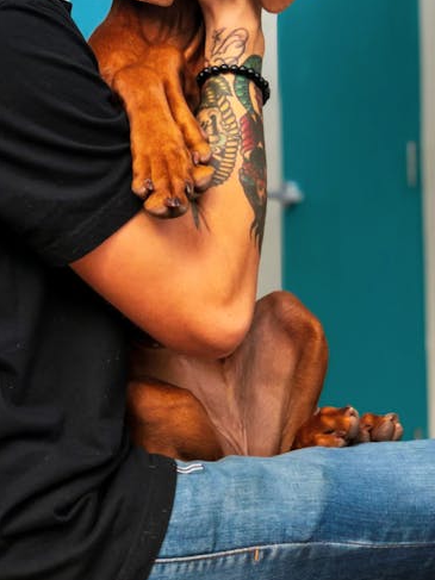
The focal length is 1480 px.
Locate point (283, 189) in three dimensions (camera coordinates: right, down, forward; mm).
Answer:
(220, -337, 4984)

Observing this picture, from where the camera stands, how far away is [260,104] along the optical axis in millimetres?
1820

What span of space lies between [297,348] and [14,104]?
27.3 inches

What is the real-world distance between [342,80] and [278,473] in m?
3.11

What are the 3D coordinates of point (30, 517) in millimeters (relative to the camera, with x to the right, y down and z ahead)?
(-190, 230, 1507)

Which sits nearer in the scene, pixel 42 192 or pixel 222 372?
pixel 42 192

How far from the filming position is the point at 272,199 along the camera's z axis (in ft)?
16.8

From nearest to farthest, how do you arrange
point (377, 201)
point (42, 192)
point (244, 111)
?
point (42, 192) → point (244, 111) → point (377, 201)

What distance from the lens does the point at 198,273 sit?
159 cm

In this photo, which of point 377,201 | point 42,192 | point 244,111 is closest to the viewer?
point 42,192

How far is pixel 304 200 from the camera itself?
4888 mm

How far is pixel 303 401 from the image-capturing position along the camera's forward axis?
2033 millimetres

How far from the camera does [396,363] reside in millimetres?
4347

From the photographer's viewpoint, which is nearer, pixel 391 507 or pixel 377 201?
pixel 391 507

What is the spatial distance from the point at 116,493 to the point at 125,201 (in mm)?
305

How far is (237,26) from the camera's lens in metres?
1.86

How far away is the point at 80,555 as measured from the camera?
4.99 feet

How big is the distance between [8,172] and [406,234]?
2.92 metres

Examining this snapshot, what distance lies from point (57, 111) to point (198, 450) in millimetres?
552

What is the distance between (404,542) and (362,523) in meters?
0.07

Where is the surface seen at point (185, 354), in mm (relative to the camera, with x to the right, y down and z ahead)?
(-38, 76, 1754)

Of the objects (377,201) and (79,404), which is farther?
(377,201)

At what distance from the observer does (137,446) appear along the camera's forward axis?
1.75m
